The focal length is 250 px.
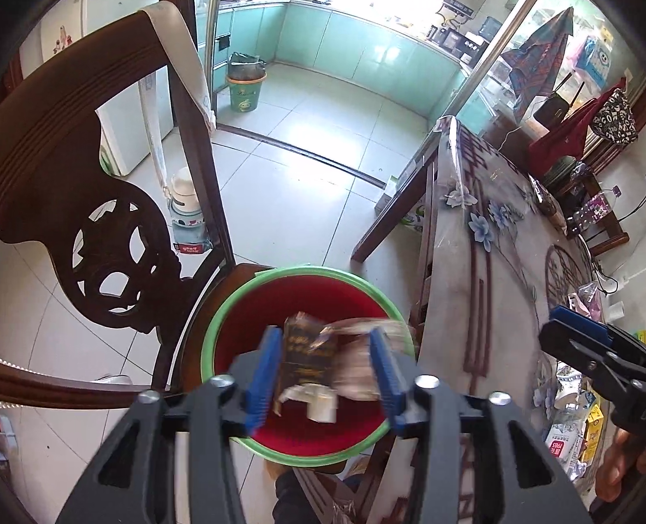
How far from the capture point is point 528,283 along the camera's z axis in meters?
0.312

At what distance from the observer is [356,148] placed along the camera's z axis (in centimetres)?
151.2

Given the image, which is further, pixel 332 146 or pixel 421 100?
pixel 421 100

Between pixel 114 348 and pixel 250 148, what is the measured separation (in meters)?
1.216

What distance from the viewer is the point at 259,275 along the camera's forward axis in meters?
0.294

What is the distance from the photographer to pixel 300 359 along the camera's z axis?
189 millimetres

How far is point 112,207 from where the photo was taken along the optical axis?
7.59 inches

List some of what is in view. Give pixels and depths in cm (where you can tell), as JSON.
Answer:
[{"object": "red bin", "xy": [259, 324], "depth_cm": 34.2}, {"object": "counter", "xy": [489, 250], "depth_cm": 31.0}, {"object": "carved wooden chair", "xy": [98, 208]}]

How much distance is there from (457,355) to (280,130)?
156.7 cm

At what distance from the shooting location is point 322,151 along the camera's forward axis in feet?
4.655

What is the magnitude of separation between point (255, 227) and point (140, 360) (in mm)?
749

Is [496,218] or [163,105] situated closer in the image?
[496,218]

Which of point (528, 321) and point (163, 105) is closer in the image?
point (528, 321)

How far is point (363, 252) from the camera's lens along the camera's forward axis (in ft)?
3.459

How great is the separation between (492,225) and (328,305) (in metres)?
0.292

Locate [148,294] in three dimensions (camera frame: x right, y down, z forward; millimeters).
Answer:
(-242, 43, 288)

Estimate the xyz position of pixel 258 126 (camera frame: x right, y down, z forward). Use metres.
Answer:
(-0.408, -0.857, 1.399)

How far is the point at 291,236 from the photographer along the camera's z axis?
1101 millimetres
